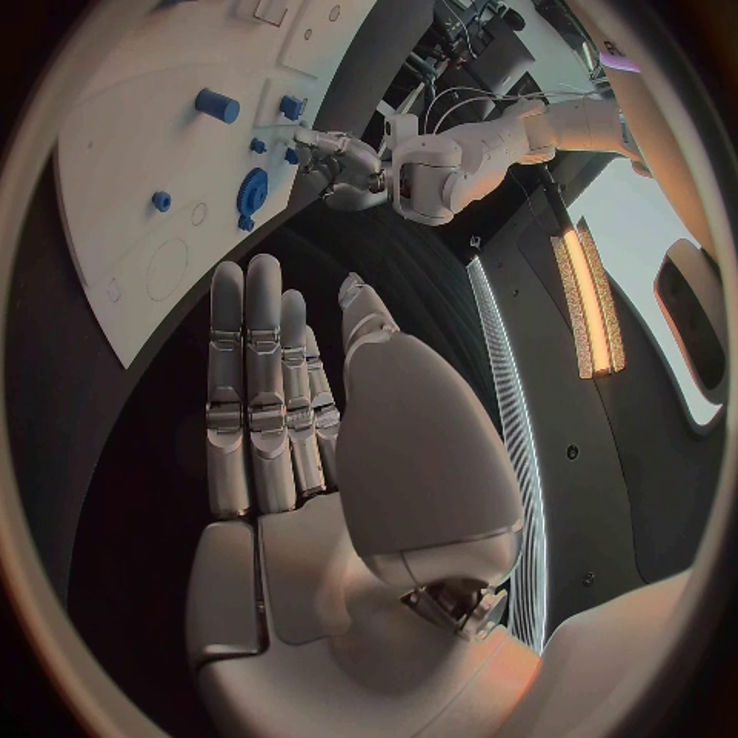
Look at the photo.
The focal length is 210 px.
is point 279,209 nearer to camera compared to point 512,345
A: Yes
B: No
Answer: A
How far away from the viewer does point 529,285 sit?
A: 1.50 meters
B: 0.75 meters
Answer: A
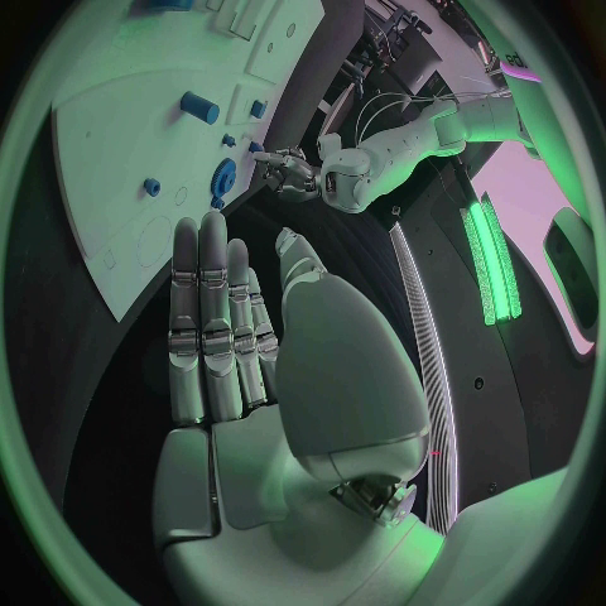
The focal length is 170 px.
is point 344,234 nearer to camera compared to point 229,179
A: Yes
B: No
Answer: B
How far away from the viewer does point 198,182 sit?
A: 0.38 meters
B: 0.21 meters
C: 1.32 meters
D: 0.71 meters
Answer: B
